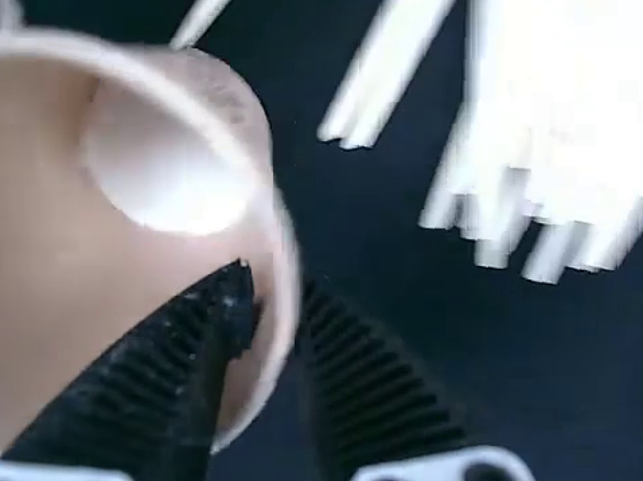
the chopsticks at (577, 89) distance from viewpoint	18.8 cm
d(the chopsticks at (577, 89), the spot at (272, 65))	9.3 cm
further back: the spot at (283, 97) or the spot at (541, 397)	The spot at (541, 397)
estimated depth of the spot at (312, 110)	18.8 cm
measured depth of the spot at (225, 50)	17.7 cm
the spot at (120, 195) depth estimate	18.6 cm
